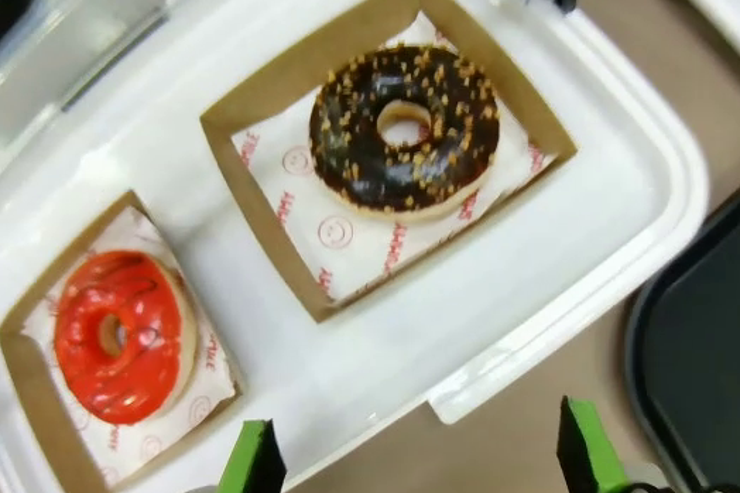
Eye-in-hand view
Prompt: Which way should the gripper drift, left or right, to steer clear of the red-glazed donut at pixel x=126, y=327?
Response: Right.

Prompt: After the wrist spins the camera 180 degrees about its viewing axis, where does the black tray at pixel x=725, y=355 appear, right or left?
Response: Left.

Prompt: Which side of the red-glazed donut at pixel x=126, y=327 needs a block so the chocolate donut at pixel x=427, y=84 can't slide sideways into it, left or right, from the camera's view?
Response: Right.

